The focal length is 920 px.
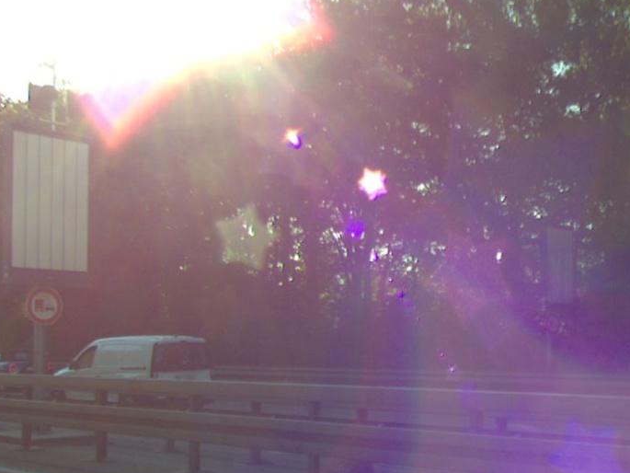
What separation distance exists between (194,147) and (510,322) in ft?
42.1

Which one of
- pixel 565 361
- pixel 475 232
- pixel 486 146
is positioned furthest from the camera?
pixel 486 146

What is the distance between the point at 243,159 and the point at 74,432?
711 inches

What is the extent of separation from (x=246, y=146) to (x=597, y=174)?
11.6 m

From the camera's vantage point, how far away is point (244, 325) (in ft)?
114

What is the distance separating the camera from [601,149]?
23.4 m

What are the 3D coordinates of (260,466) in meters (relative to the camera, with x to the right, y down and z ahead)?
(-0.69, 2.91, 11.91)

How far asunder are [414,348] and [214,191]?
781 cm

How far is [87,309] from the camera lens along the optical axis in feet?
143

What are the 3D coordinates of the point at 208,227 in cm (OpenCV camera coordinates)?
(-373, -26, 3375)

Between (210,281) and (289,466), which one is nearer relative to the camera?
(289,466)

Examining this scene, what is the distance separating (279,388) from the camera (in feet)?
30.1

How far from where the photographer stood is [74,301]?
4391 cm

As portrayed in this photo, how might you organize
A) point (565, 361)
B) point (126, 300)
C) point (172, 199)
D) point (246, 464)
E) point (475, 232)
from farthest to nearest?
1. point (126, 300)
2. point (172, 199)
3. point (475, 232)
4. point (565, 361)
5. point (246, 464)

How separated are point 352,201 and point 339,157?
3050mm

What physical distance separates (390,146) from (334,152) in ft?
6.99

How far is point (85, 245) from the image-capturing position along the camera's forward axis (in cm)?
1524

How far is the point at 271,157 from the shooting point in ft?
97.6

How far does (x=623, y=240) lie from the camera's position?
2115 centimetres

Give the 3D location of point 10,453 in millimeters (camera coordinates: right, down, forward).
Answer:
(-4393, 3082, 13739)

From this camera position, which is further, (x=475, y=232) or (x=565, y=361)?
(x=475, y=232)

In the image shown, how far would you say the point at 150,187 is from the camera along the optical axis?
3336 centimetres
